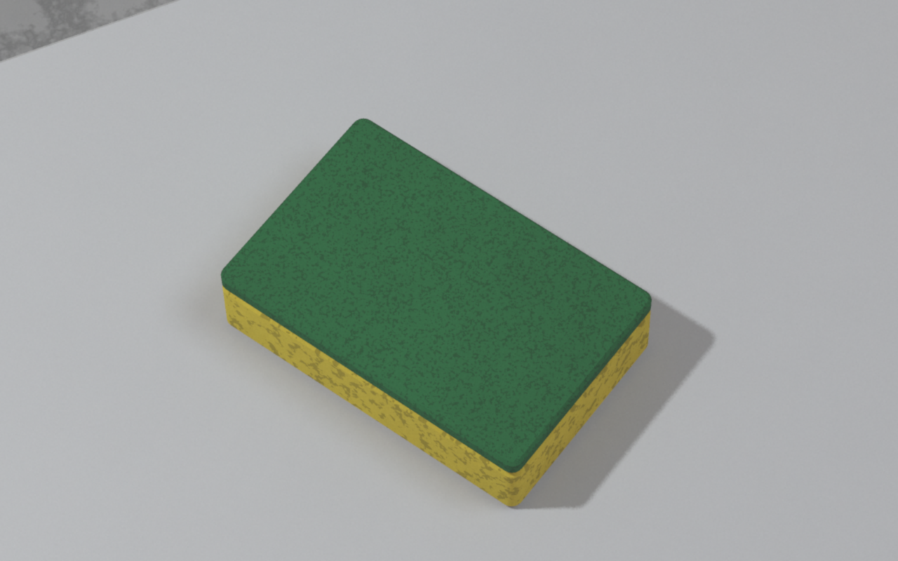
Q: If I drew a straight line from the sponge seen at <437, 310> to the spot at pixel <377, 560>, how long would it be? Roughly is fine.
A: 8 centimeters
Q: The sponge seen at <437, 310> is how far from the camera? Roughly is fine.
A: 99 centimeters
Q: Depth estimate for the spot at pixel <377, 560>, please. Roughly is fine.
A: 98 centimeters
